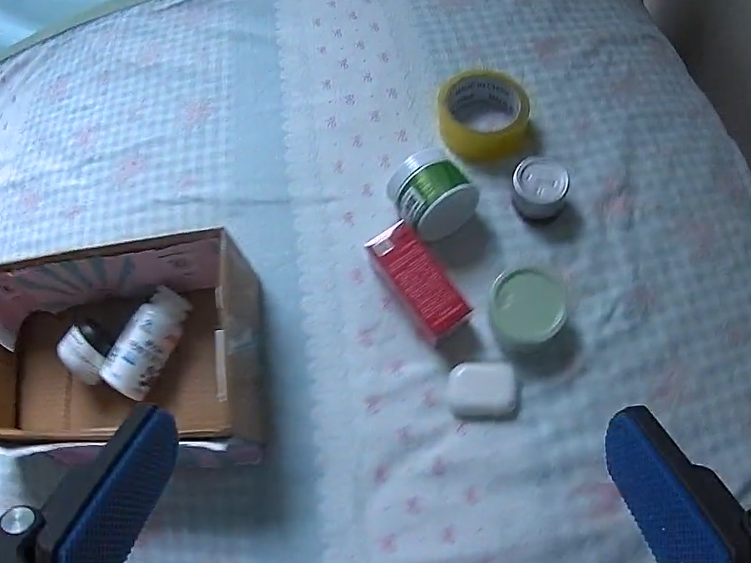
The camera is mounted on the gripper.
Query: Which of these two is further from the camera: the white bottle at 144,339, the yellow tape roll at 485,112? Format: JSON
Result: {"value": "yellow tape roll"}
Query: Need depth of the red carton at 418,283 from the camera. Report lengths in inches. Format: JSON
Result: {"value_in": 16.4}
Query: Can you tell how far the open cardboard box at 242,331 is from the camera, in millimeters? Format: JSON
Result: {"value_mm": 392}
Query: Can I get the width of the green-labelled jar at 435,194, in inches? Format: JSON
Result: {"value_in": 3.1}
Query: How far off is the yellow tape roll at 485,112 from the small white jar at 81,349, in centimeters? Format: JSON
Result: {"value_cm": 46.6}
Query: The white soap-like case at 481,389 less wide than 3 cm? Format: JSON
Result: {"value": false}
